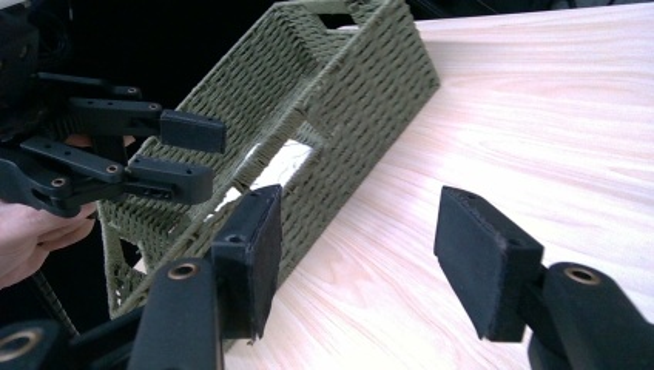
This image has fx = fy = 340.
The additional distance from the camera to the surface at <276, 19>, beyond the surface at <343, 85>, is 196 mm.
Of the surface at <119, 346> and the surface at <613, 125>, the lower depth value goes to the surface at <119, 346>.
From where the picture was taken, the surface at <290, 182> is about 315 mm away.
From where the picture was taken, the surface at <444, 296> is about 255 mm away.
